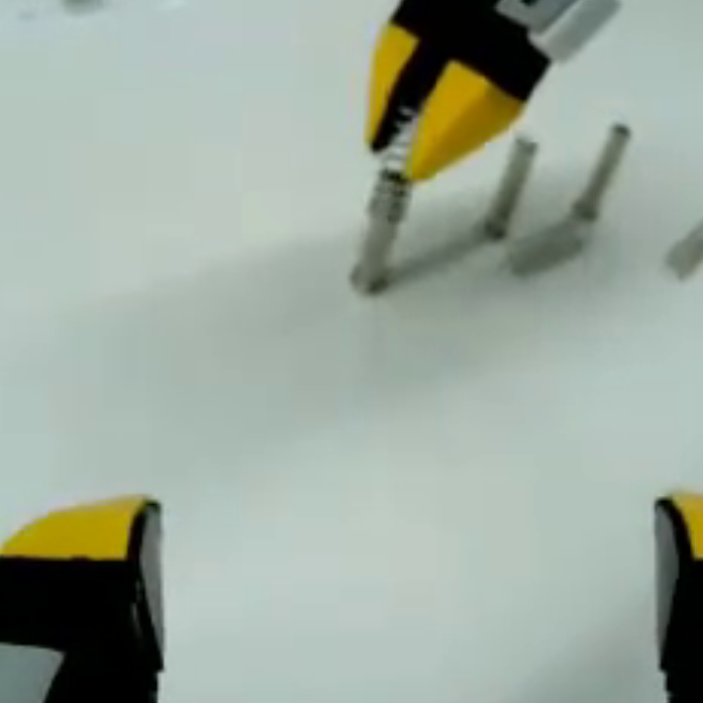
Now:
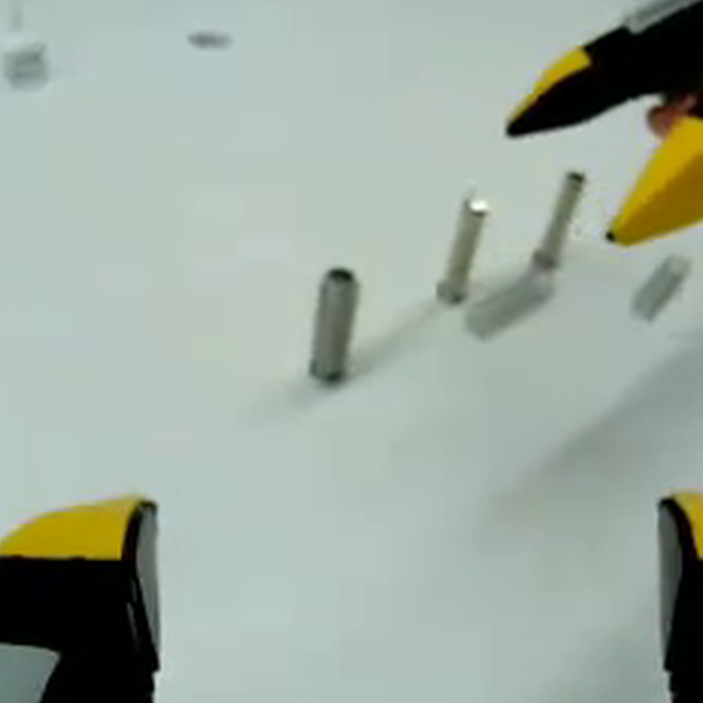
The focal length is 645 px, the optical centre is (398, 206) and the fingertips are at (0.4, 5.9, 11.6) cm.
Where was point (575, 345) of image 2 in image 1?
[609, 296]
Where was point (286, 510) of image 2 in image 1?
[312, 433]
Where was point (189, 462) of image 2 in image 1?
[216, 389]
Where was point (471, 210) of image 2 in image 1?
[523, 148]
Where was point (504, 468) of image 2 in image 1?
[531, 416]
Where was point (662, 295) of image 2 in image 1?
[694, 256]
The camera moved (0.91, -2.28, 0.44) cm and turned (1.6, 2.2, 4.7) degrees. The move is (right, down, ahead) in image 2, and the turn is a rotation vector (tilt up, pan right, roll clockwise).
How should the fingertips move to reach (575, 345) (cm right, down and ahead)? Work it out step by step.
In image 1: (609, 296)
Lens distortion: small
Without the rotation = (609, 296) rotated by (-1.6, -2.2, -4.7) degrees = (590, 297)
Shift in y = 297 - 345 = -48 px
Pixels from centre = 297 - 206 = 91 px
Depth = (focal length * move down - pixels from centre * move ahead) / shift = (645 * (-2.28) - 91 * 0.44) / (-48) = (-1470.6 - 40.04) / (-48) = -1510.64 / (-48) = 31.5 cm
Right of the camera: about 9.0 cm
Down from the camera: about 7.1 cm
From the fingertips = (right, down, depth) - fingertips = (9.0, 7.1, 31.5) - (0.4, 5.9, 11.6) = (8.6, 1.2, 19.9) cm
Would closing now pinch that exact spot? no
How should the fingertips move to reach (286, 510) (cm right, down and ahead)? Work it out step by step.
In image 1: (312, 433)
Lens distortion: too large to triangulate
Depth by eye: about 21.4 cm
Right of the camera: about -4.1 cm
Down from the camera: about 11.1 cm
From the fingertips = (right, down, depth) - fingertips = (-4.1, 11.1, 21.4) - (0.4, 5.9, 11.6) = (-4.5, 5.2, 9.8) cm
Would closing now pinch that exact spot? no
